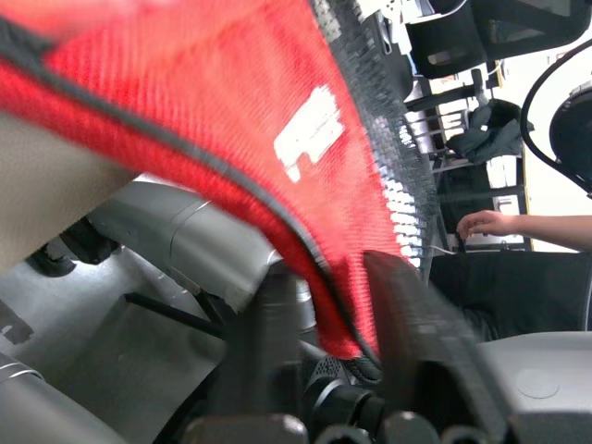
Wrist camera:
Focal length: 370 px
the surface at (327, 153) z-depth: 13.0 cm
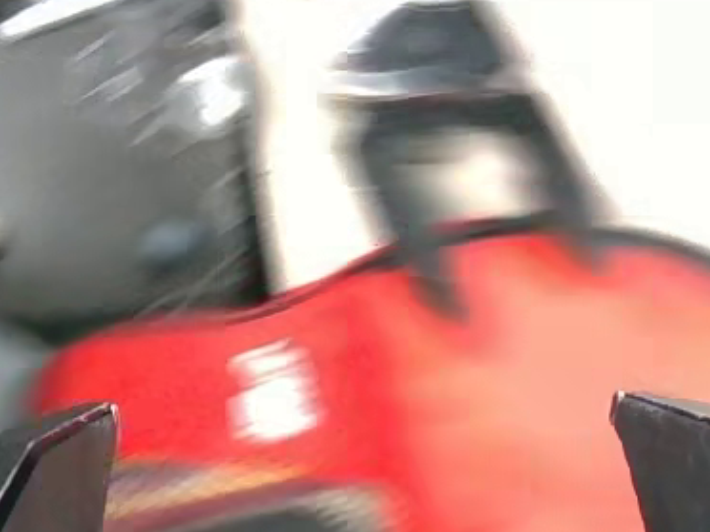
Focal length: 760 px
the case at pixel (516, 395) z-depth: 25.2 cm
